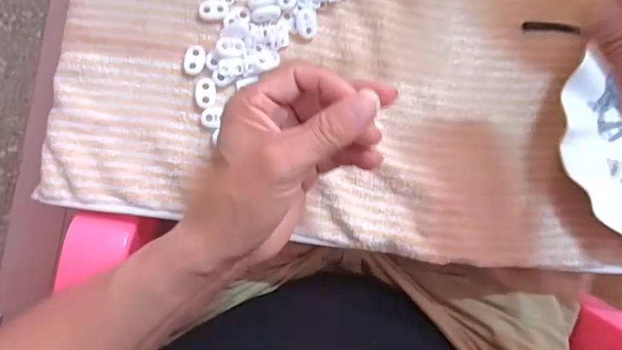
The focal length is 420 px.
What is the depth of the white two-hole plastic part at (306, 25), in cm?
32.0
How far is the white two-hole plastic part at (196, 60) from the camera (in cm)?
31.6
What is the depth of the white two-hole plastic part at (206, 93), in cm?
31.4
